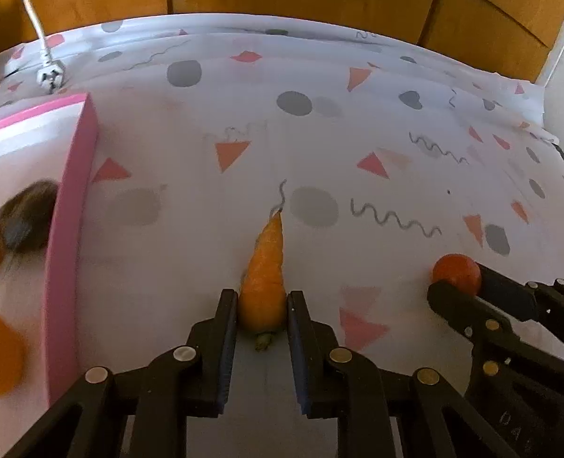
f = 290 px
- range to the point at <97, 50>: 10.2 inches
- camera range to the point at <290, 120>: 8.6 inches
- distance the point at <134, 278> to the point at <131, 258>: 0.5 inches
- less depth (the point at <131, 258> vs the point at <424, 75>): the point at <131, 258>
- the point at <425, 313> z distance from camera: 5.6 inches
